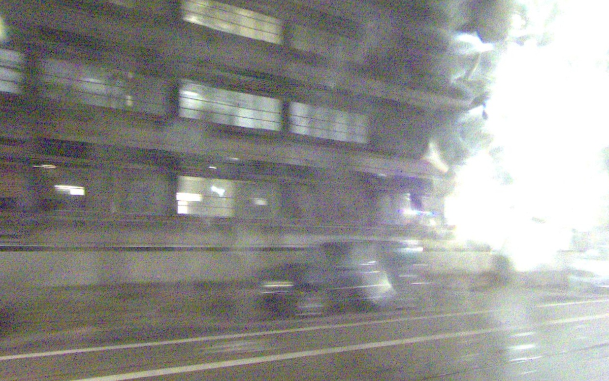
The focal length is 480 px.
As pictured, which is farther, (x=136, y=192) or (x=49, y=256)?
(x=136, y=192)

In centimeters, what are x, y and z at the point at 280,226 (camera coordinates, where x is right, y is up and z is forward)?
(-124, -177, 2470)

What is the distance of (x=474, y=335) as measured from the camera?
25.4 ft

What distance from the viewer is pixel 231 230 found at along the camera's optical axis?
23.2 meters

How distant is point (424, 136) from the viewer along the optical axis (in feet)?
100

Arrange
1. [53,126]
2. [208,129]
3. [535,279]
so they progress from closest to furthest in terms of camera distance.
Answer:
[535,279], [53,126], [208,129]

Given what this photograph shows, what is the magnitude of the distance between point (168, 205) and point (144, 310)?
14339 mm

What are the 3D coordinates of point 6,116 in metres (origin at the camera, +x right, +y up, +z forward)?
(-11.58, 2.77, 18.62)

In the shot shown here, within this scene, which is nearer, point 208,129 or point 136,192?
point 136,192

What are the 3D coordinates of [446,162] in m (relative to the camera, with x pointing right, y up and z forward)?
(9.07, 1.67, 31.77)

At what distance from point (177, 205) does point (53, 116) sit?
6168 mm

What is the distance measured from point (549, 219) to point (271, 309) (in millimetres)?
25314

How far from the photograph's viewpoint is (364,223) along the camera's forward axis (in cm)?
2605

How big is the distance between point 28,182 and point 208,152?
768cm

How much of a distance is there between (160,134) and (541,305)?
53.7ft

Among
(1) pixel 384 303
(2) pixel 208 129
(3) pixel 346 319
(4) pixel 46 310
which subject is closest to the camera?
(4) pixel 46 310

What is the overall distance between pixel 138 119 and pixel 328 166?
33.9 feet

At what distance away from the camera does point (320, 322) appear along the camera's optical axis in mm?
9096

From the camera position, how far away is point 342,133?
31.0 meters

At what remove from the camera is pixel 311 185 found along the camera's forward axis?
2547 cm

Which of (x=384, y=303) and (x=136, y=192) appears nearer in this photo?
(x=384, y=303)

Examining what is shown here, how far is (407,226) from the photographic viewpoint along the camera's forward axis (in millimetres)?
29686

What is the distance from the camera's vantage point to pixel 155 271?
40.7 ft
